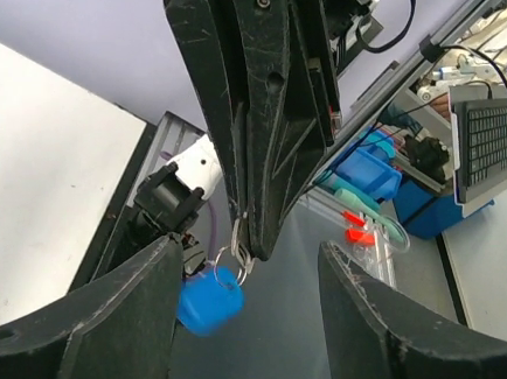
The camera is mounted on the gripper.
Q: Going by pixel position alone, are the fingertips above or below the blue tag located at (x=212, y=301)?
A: Above.
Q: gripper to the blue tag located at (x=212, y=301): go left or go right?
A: Left.
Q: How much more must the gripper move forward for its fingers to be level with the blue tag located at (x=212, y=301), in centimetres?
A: 0.6 centimeters.
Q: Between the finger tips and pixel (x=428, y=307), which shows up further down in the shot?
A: Pixel (x=428, y=307).
